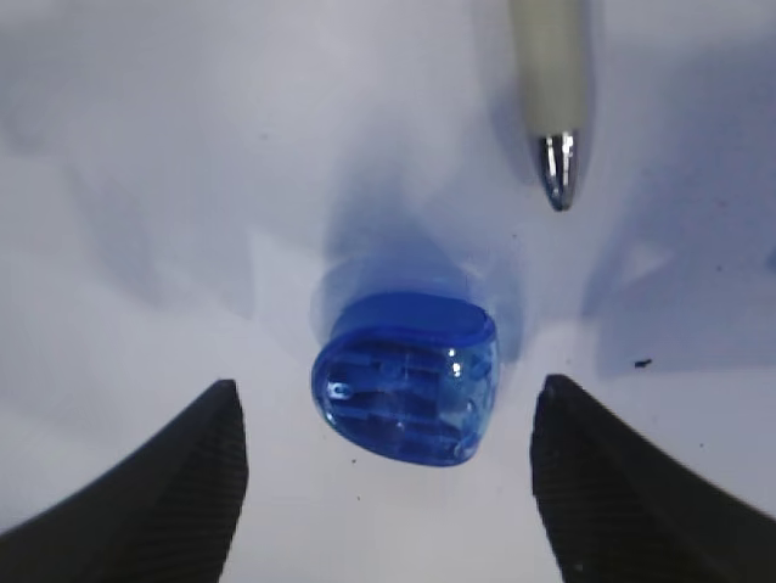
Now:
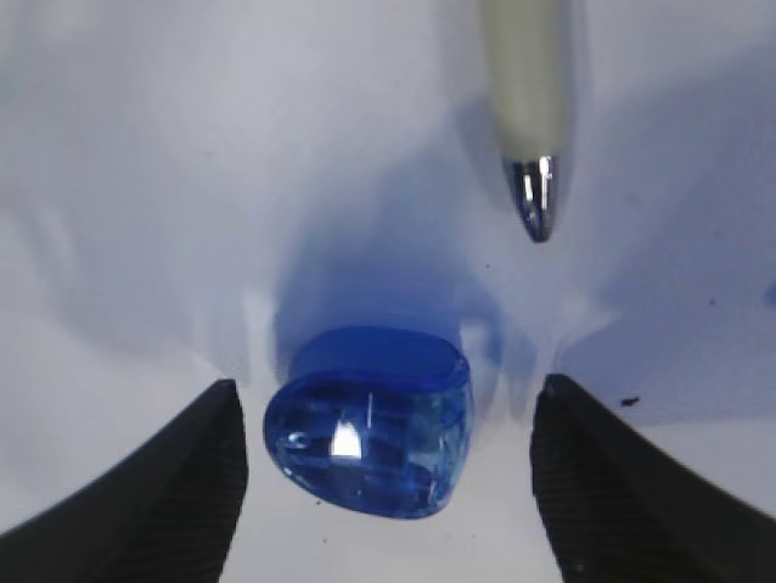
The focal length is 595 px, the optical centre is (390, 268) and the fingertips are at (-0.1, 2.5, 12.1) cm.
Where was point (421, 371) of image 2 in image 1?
[453, 329]
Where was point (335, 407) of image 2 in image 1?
[375, 361]
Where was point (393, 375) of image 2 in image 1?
[427, 332]
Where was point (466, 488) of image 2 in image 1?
[491, 443]
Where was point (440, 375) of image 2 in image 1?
[470, 333]
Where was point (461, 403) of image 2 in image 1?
[488, 359]
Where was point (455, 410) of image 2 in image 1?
[483, 366]
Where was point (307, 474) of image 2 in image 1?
[348, 423]
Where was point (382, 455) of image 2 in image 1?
[416, 407]
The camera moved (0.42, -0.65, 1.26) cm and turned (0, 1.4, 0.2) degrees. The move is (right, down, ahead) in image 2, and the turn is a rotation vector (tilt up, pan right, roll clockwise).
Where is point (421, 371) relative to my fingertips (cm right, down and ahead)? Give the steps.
In image 1: (453, 329)
Lens distortion: small
With the camera's turn undone = (453, 329) rotated by (0, -1.4, -0.2) degrees = (439, 329)
Disparity in y = 329 - 371 = -42 px
Pixels from centre = 329 - 268 = 61 px
Depth = (focal length · move down - pixels from centre · move ahead) / disparity = (595 · (-0.65) - 61 · 1.26) / (-42) = (-386.75 - 76.86) / (-42) = -463.61 / (-42) = 11.0 cm
Right of the camera = (x - centre x) · depth / focal length = (421 - 390) · 11.0 / 595 = 0.6 cm
Down from the camera = (y - centre y) · depth / focal length = (371 - 268) · 11.0 / 595 = 1.9 cm
From the fingertips = (right, down, depth) - fingertips = (0.6, 1.9, 11.0) - (-0.1, 2.5, 12.1) = (0.7, -0.6, -1.1) cm
Between the fingers? maybe
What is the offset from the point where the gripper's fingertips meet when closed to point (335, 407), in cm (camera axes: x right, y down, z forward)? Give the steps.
In image 1: (375, 361)
Lens distortion: small
With the camera's turn undone = (375, 361) rotated by (0, -1.4, -0.2) degrees = (361, 361)
Disparity in y = 361 - 407 = -46 px
Pixels from centre = 361 - 268 = 93 px
Depth = (focal length · move down - pixels from centre · move ahead) / disparity = (595 · (-0.65) - 93 · 1.26) / (-46) = (-386.75 - 117.18) / (-46) = -503.93 / (-46) = 11.0 cm
Right of the camera = (x - centre x) · depth / focal length = (335 - 390) · 11.0 / 595 = -1.0 cm
Down from the camera = (y - centre y) · depth / focal length = (407 - 268) · 11.0 / 595 = 2.6 cm
From the fingertips = (right, down, depth) - fingertips = (-1.0, 2.6, 11.0) - (-0.1, 2.5, 12.1) = (-0.9, 0.1, -1.1) cm
Between the fingers? yes
